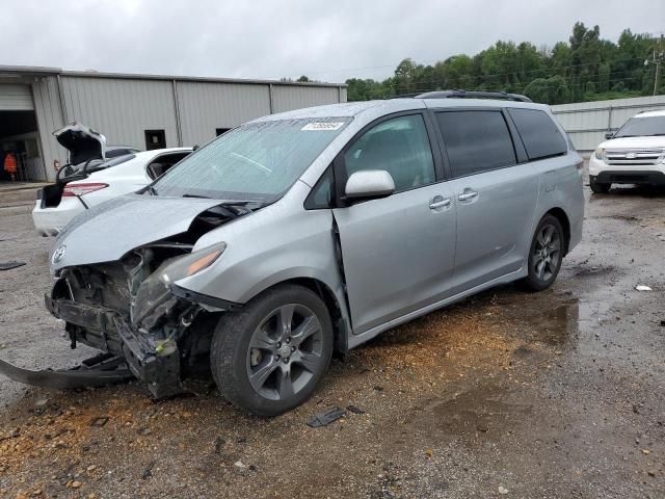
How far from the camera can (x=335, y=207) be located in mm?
3338

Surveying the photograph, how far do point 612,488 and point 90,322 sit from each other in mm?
2891

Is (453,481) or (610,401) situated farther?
(610,401)

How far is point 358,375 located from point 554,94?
80.2 m

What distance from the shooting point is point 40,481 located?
2.65m

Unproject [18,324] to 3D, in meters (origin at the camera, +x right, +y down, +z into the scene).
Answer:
(-2.90, 0.70, 4.94)

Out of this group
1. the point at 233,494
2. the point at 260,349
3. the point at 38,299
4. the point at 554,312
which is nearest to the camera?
the point at 233,494

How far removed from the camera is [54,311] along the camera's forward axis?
3.42 meters

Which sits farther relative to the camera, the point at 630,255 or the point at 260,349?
the point at 630,255

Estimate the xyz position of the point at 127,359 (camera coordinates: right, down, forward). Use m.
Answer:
(-1.12, 0.60, 2.91)

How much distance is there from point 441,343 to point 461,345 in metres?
0.16

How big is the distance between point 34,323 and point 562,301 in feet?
16.3

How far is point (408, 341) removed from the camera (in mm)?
4234

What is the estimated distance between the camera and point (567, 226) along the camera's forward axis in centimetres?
548

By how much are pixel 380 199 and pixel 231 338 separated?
4.49ft

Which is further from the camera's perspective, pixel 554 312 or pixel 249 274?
pixel 554 312

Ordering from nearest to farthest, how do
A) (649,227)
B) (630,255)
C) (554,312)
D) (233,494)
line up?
(233,494), (554,312), (630,255), (649,227)

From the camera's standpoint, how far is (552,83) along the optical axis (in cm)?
7425

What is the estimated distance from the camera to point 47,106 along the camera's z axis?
2294 cm

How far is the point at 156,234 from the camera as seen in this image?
115 inches

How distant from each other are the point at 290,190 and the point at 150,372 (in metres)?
1.30

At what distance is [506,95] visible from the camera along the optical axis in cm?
534

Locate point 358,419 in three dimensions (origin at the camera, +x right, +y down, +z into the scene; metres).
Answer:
(0.16, 1.00, 3.15)
